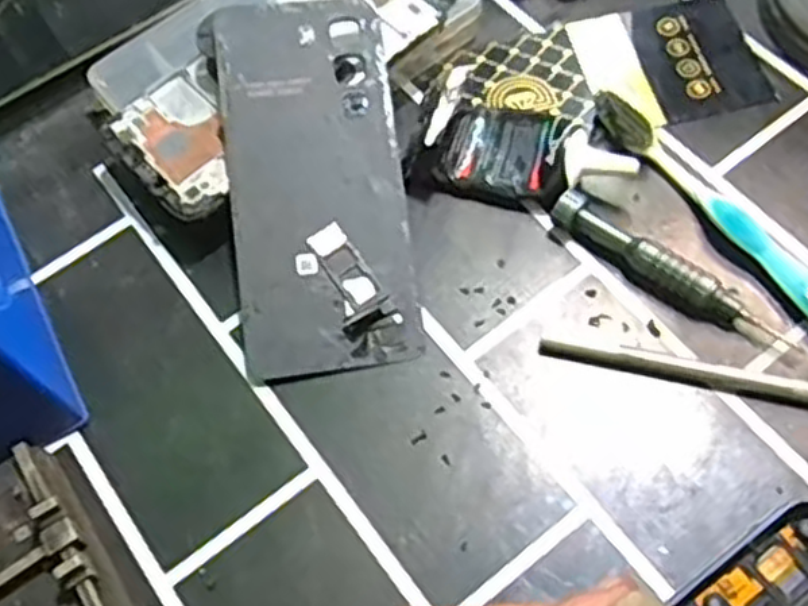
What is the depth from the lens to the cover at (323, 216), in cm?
39.3
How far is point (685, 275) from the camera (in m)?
0.370
